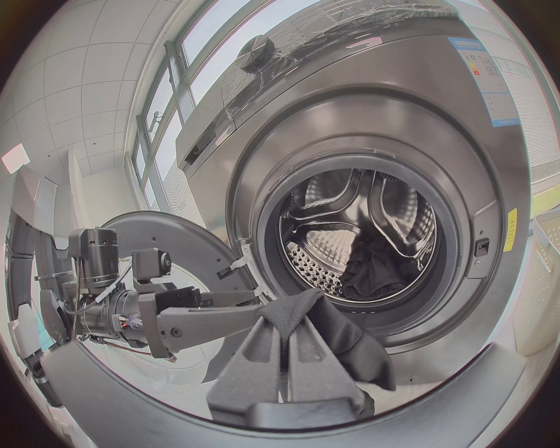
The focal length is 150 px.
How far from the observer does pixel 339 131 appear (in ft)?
0.488

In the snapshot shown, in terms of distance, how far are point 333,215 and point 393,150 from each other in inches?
14.14

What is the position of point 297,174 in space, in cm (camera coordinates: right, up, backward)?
(2.2, 6.4, -19.0)

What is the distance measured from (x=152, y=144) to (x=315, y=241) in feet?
9.271

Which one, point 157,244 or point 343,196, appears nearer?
point 157,244

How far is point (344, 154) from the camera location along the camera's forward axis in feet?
0.506

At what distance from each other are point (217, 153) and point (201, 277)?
23.0 centimetres

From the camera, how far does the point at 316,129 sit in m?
0.160

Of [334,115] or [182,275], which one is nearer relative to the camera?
[334,115]

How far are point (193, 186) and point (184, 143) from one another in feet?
0.329

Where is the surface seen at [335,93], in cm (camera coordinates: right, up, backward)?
(6.0, 14.2, -12.8)

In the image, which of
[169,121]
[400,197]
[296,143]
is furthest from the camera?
[169,121]

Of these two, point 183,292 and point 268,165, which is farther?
point 268,165

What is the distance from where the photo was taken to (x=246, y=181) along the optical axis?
24.1 centimetres

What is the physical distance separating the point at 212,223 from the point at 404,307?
1.399ft

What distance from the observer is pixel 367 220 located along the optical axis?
0.419 meters

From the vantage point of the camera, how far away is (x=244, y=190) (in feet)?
0.824

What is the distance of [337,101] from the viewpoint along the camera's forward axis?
132mm

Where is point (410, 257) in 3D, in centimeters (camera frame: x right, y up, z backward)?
(42.1, -10.8, -39.2)

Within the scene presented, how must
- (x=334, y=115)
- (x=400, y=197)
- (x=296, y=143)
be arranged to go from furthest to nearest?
1. (x=400, y=197)
2. (x=296, y=143)
3. (x=334, y=115)

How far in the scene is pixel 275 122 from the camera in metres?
0.176

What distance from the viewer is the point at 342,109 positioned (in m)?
0.134

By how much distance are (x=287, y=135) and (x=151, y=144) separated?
9.549ft
